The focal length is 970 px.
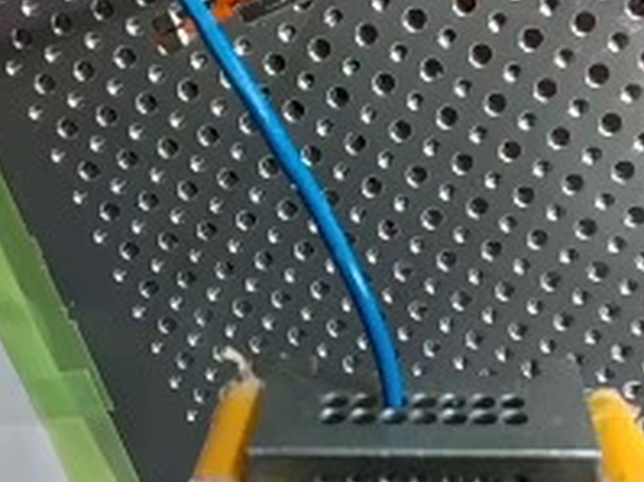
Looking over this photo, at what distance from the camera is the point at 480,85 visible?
0.376 metres

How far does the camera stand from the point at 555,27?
35.8 centimetres

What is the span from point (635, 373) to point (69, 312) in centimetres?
26.4

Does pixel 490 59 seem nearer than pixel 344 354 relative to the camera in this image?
Yes

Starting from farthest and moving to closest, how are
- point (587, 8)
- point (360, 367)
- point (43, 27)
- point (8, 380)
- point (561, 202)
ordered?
point (8, 380)
point (360, 367)
point (43, 27)
point (561, 202)
point (587, 8)

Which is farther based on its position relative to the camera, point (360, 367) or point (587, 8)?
point (360, 367)

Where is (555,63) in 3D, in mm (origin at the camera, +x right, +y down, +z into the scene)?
(88, -67, 364)

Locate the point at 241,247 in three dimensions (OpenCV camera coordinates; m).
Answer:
(-0.036, 0.003, 0.439)

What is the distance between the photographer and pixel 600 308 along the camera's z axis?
402 mm

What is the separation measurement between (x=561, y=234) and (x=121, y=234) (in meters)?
0.196

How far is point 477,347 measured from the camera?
1.397 feet

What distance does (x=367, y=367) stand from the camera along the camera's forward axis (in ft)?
1.452

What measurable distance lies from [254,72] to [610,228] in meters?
0.157

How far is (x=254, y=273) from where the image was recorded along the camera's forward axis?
43.9 centimetres

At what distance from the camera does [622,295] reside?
0.396 m

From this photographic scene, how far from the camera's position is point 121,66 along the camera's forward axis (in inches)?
16.26

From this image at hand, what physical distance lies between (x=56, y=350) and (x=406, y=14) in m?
0.243

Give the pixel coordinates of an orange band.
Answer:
[234,1]
